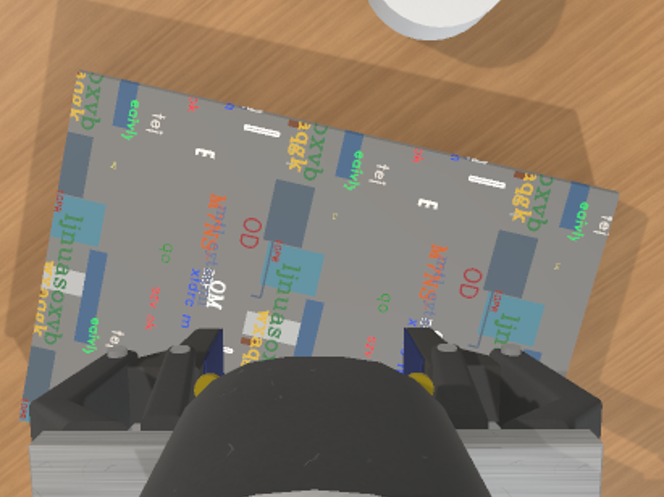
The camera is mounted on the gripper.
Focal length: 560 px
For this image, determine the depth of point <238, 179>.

0.209 m

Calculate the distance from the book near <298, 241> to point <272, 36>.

0.083 m

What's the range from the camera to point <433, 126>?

0.225 m

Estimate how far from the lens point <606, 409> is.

0.243 m

